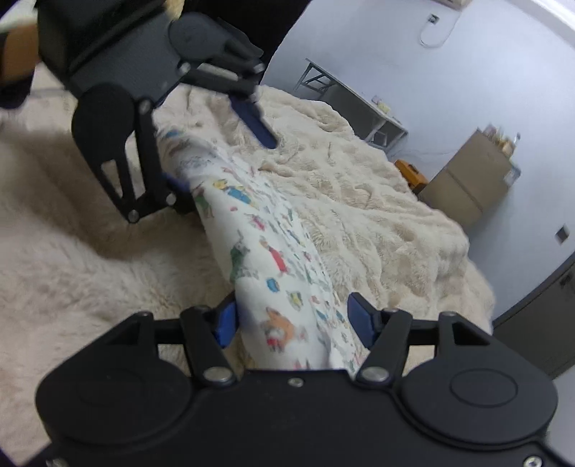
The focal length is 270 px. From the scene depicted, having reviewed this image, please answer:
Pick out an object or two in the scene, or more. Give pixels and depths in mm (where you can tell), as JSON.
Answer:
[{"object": "garment", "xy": [266, 252]}, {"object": "folding table", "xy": [352, 97]}, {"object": "blanket", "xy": [359, 201], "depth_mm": 762}]

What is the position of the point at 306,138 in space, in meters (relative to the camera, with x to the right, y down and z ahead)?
(0.032, -0.339, 0.885)

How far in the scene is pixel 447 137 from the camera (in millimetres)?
1732

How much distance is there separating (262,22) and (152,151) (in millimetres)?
2256

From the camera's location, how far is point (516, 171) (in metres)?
1.12

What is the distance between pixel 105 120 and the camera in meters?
0.12

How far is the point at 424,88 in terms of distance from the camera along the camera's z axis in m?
1.79

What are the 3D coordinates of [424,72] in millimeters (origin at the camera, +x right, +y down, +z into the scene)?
(1074, -1374, 1753)

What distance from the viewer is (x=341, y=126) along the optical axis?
1259 mm

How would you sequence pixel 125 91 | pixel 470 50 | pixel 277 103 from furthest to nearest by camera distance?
1. pixel 470 50
2. pixel 277 103
3. pixel 125 91

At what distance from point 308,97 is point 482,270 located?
2.17m

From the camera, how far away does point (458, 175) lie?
4.490ft

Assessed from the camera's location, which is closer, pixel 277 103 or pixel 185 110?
pixel 185 110

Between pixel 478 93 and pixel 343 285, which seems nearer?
pixel 343 285

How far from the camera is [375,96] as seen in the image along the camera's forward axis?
6.823 feet

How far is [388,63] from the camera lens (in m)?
1.95

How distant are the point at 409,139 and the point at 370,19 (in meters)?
1.42

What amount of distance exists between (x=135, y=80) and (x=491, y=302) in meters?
1.04
